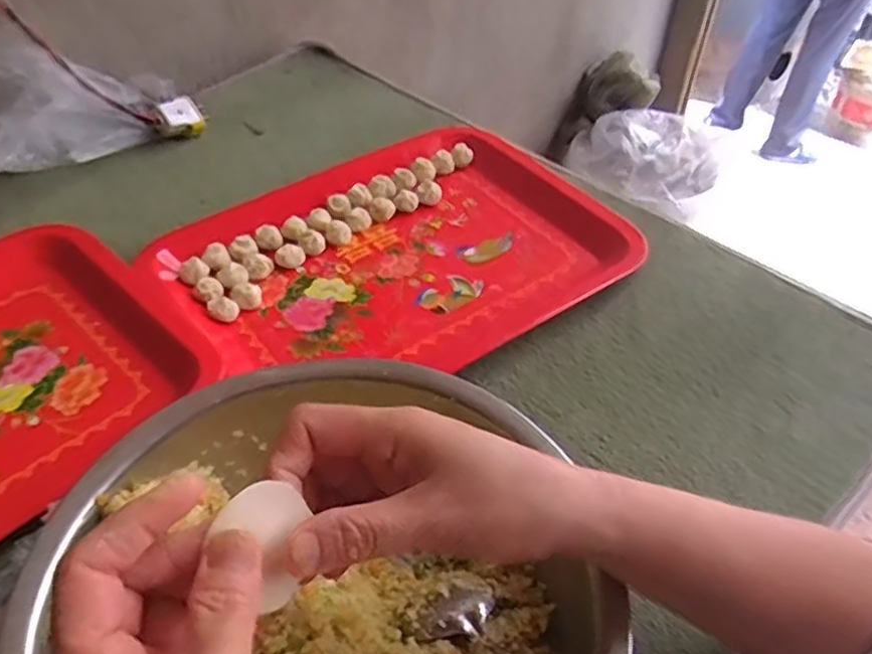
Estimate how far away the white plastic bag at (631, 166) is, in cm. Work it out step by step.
Endpoints: (580, 131), (708, 191)
Real size ~ 27.7 cm
Size in pixels = sqrt((708 - 580)**2 + (191 - 131)**2) = 141 px
Focal length ~ 670 px
Distance = focal length * real size / size in pixels = 670 * 27.7 / 141 = 131.6 cm
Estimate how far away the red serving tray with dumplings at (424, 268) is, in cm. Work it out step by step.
Endpoints: (225, 375), (622, 215)
Real size ~ 36.2 cm
Size in pixels = sqrt((622 - 225)**2 + (375 - 215)**2) = 428 px
Distance = focal length * real size / size in pixels = 670 * 36.2 / 428 = 56.7 cm
